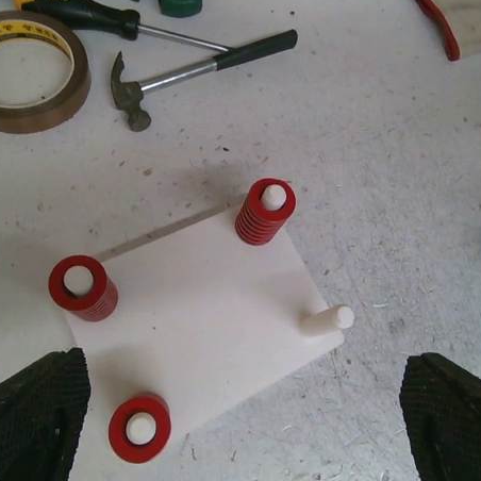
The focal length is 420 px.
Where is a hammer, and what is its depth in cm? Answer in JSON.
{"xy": [128, 93], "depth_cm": 31.7}
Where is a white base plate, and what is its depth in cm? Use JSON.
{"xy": [201, 332], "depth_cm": 26.9}
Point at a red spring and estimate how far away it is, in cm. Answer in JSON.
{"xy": [258, 225], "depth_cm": 26.0}
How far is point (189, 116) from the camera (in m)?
0.337
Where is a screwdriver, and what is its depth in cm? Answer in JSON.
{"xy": [68, 6], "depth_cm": 32.3}
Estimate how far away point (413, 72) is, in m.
0.402
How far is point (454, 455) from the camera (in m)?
0.078
